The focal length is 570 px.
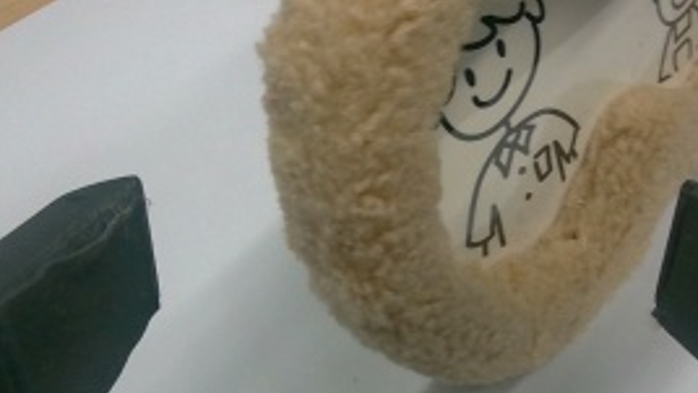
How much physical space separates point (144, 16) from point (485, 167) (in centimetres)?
25.6

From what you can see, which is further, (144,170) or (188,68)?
(188,68)

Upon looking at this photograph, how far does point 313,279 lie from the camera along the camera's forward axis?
112mm

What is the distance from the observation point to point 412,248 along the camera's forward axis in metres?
0.102

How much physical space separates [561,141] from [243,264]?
0.113 meters

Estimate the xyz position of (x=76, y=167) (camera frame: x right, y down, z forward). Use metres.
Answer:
(-0.118, -0.012, 0.251)

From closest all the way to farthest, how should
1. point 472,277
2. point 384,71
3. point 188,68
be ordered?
point 384,71 → point 472,277 → point 188,68

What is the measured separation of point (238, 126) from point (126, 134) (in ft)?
0.175

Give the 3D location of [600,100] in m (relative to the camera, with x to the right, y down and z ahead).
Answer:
(0.073, -0.028, 0.162)

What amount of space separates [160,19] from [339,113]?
26.5 cm

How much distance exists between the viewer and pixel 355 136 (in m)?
0.094

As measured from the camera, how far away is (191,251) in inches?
8.21

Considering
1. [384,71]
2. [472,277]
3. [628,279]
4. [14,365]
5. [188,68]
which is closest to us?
[14,365]

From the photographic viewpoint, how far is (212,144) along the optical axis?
0.246 m

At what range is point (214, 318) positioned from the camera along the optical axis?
187mm

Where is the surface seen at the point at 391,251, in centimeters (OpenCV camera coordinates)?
(0.8, 1.0, 10.0)

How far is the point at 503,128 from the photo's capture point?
0.464ft

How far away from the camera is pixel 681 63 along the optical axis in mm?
183

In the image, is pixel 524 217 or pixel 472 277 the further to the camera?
pixel 524 217

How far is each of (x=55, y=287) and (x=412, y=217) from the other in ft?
0.185

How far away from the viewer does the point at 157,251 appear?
0.694ft

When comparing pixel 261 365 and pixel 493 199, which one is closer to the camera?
pixel 493 199

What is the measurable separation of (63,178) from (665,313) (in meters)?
0.238
